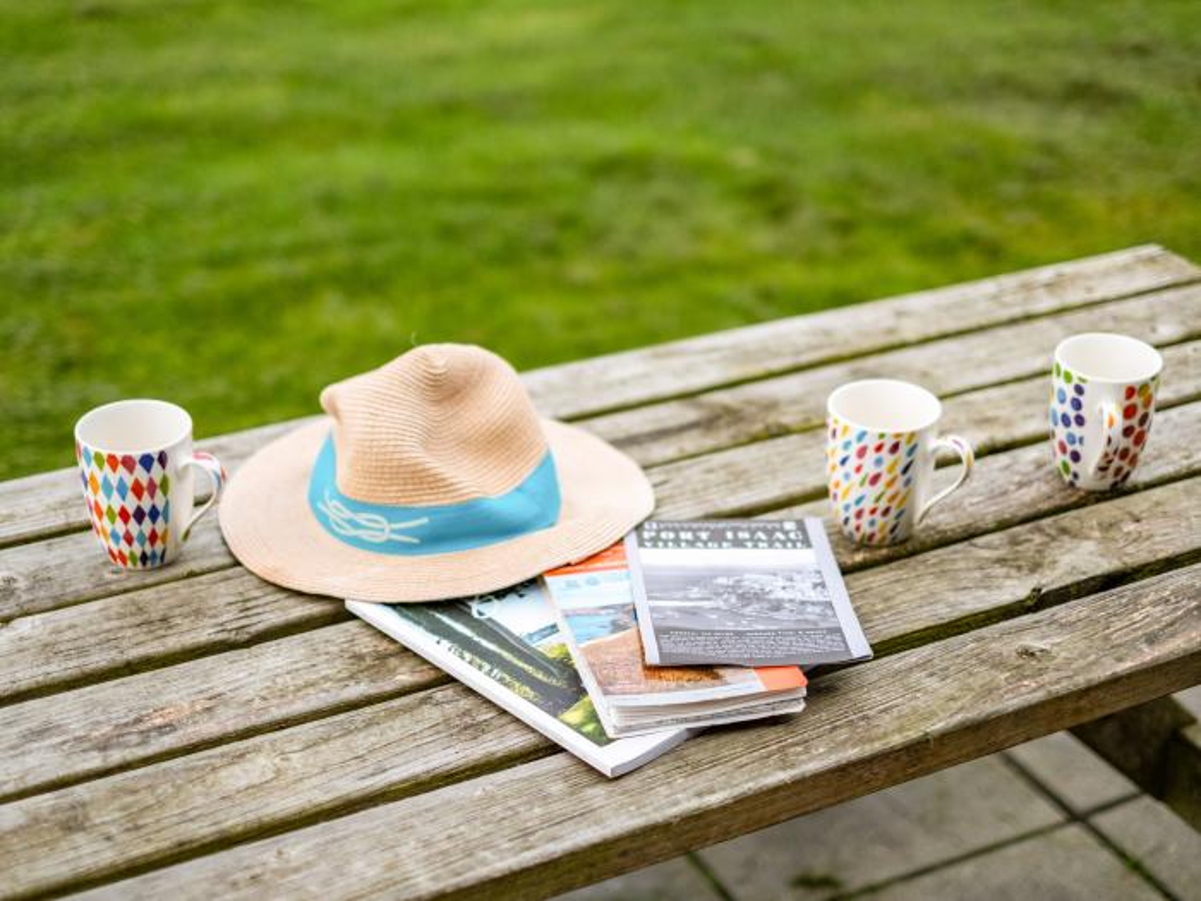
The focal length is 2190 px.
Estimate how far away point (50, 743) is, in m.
1.418
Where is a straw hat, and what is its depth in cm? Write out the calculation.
Pixel: (429, 486)
Opposite edges: (220, 507), (639, 469)
Apparent size = √((639 − 220)² + (507 − 469)²) = 421 px
Actual size ≈ 30.7 cm
Depth = focal length × actual size / apparent size = 2190 × 30.7 / 421 = 159.7 cm
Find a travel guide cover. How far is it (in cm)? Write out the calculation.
Pixel: (515, 668)
Opposite edges: (347, 603), (659, 754)
Apparent size = √((659 − 347)² + (754 − 603)²) = 347 px
Actual size ≈ 23.4 cm
Depth = focal length × actual size / apparent size = 2190 × 23.4 / 347 = 147.7 cm
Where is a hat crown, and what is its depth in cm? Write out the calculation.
Pixel: (433, 428)
Opposite edges: (333, 436), (537, 419)
Apparent size = √((537 − 333)² + (436 − 419)²) = 205 px
Actual size ≈ 15.0 cm
Depth = focal length × actual size / apparent size = 2190 × 15.0 / 205 = 160.2 cm
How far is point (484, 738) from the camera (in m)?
1.415
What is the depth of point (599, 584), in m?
1.540
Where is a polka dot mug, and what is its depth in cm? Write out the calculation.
Pixel: (886, 459)
Opposite edges: (882, 543), (889, 380)
Apparent size = √((889 − 882)² + (543 − 380)²) = 163 px
Actual size ≈ 11.8 cm
Depth = focal length × actual size / apparent size = 2190 × 11.8 / 163 = 158.5 cm
